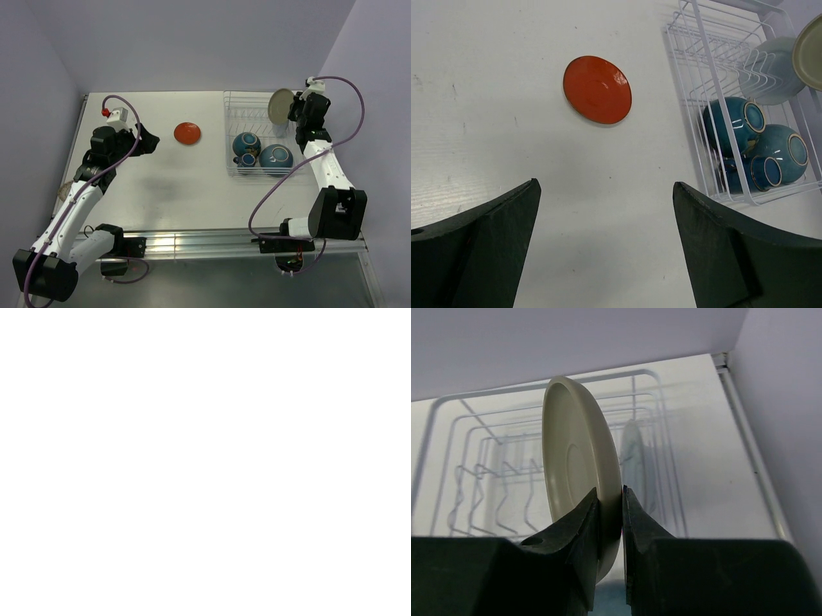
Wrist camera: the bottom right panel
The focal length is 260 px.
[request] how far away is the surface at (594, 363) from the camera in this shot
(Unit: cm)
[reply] 47.5
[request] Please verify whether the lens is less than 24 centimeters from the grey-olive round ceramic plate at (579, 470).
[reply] Yes
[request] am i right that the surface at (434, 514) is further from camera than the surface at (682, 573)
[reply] Yes
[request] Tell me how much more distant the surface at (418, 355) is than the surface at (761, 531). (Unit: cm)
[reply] 6.3
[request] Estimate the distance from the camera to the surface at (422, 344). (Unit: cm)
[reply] 39.7
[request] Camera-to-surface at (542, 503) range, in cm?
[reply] 39.8
